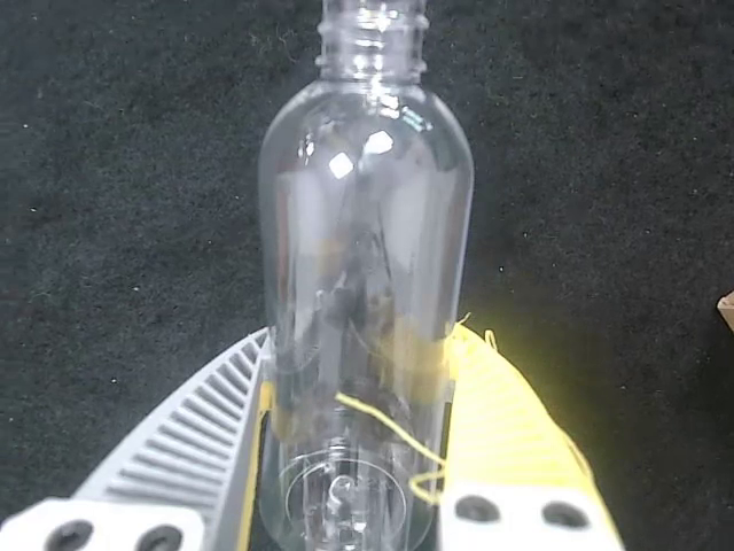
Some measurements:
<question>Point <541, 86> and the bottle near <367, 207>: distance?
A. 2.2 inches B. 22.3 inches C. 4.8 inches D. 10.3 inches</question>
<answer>C</answer>
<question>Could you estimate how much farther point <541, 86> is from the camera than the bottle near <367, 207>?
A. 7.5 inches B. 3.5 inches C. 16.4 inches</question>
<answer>B</answer>
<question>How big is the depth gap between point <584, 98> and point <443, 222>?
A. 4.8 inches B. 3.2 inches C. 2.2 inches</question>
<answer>B</answer>
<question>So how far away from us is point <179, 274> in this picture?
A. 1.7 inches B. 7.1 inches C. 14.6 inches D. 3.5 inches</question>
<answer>B</answer>
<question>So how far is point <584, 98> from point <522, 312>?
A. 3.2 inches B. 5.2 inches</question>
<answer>A</answer>
